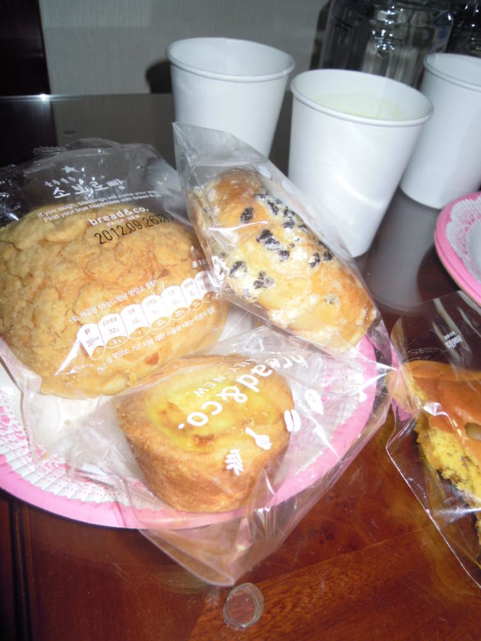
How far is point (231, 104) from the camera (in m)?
0.289
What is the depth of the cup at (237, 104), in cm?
32.7
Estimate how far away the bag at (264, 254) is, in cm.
25.1
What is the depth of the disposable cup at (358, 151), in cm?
30.0
